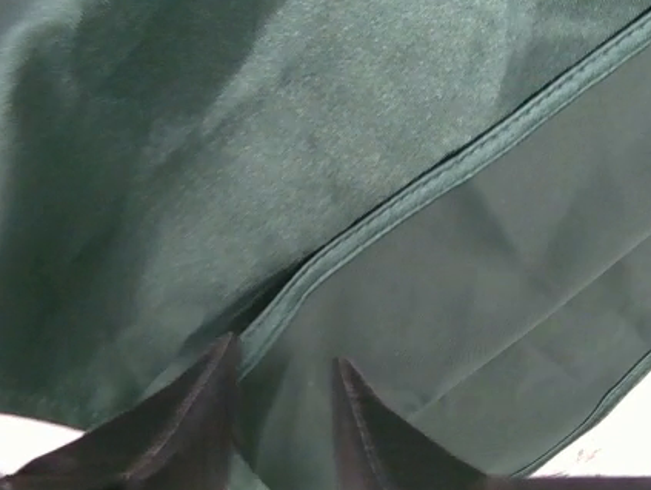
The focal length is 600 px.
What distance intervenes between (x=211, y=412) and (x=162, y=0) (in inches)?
3.31

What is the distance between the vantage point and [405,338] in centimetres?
18.7

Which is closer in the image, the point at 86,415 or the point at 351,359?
the point at 86,415

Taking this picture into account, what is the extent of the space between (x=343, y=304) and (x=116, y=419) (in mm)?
86

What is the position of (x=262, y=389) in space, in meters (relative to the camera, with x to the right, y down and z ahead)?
(-0.019, 0.043, 0.176)

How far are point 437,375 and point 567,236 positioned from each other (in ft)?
0.195

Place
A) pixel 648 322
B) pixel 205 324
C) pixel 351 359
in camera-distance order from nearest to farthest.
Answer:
pixel 205 324 → pixel 351 359 → pixel 648 322

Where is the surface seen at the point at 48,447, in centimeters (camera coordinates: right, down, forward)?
(-8.0, 5.8, 16.7)

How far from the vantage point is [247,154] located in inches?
5.83

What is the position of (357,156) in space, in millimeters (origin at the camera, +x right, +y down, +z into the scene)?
(8, -22, 157)

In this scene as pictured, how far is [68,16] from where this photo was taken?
0.119m

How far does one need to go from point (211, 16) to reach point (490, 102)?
0.244 ft

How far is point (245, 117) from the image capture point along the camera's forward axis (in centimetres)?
14.4

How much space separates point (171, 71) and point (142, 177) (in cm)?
2.5

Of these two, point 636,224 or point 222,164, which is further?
point 636,224

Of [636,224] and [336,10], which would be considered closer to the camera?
[336,10]

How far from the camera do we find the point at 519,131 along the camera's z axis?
0.167m

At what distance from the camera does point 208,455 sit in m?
0.105

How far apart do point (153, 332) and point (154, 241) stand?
27mm

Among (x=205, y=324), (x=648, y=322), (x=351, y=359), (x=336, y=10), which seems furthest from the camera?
(x=648, y=322)

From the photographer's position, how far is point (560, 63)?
0.163 m

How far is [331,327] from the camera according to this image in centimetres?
17.7

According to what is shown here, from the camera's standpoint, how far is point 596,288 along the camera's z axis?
201mm
